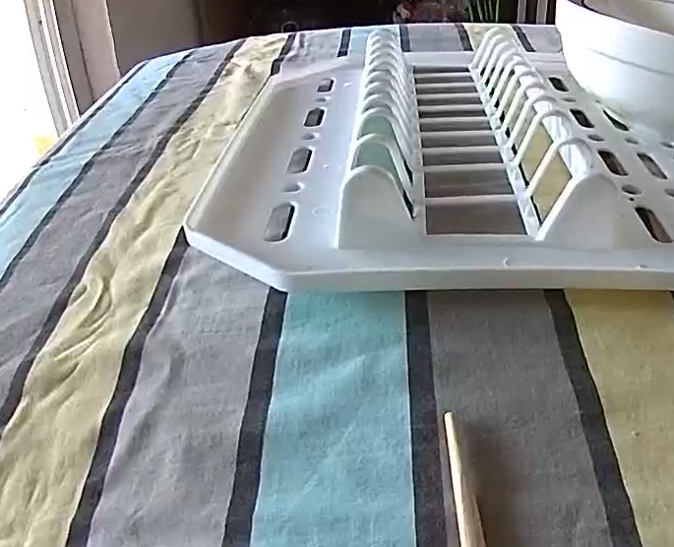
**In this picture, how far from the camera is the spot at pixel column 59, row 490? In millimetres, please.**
170 millimetres

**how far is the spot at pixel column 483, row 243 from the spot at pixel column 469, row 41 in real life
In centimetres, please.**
33.7 centimetres

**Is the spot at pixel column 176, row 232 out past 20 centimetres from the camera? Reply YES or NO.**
YES

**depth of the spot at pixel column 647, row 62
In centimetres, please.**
27.0 centimetres

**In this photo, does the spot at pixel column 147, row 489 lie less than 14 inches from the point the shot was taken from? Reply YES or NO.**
YES

